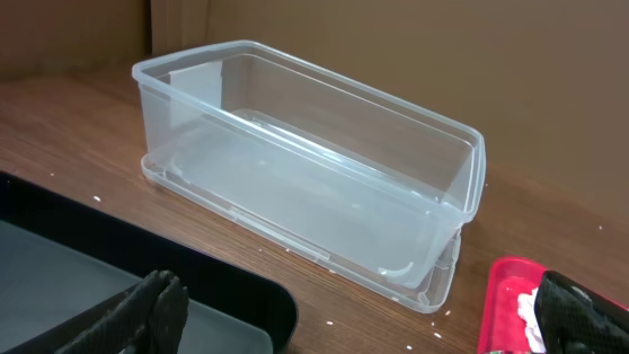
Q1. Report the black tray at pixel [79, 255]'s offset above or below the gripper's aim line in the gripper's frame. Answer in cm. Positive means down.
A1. 10.9

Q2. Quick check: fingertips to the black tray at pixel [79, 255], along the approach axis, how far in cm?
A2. 13.9

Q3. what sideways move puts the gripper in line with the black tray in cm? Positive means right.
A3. -20.9

